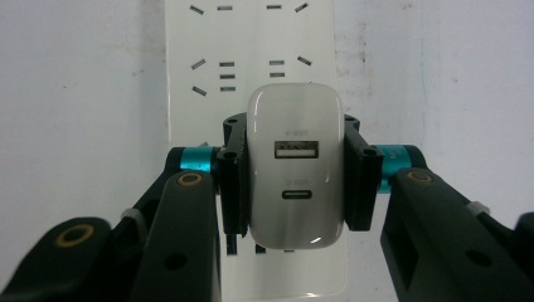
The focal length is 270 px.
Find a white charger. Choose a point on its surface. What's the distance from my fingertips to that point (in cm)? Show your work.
Where the fingertips would meet: pixel (288, 171), depth ≈ 11.2 cm
White charger: pixel (295, 131), depth ≈ 9.5 cm
Forward = object depth − fingertip depth = 9.5 − 11.2 = -1.7 cm
Right of the fingertips ≈ 0.1 cm
Down from the fingertips ≈ -1.5 cm
Straight-line distance = √(forward² + right² + down²) = √((-1.7)² + 0.1² + (-1.5)²) = 2.3 cm
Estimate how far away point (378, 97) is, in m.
0.17
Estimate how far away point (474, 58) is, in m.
0.17
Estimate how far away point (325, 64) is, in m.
0.14
